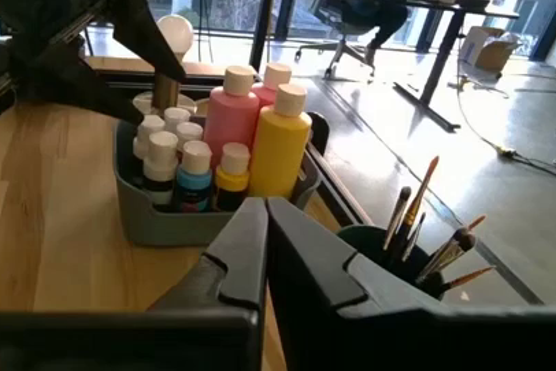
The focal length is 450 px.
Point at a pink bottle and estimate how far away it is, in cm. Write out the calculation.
Pixel: (233, 129)
Edges: (207, 112), (257, 120)
Size in pixels = sqrt((257 - 207)^2 + (120 - 112)^2) = 51 px
Physical size: about 5.0 cm
Depth = focal length * physical size / size in pixels = 450 * 5.0 / 51 = 44.1 cm
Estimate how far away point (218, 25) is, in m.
3.64
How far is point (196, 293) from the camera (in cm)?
6.1
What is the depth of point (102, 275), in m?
0.40
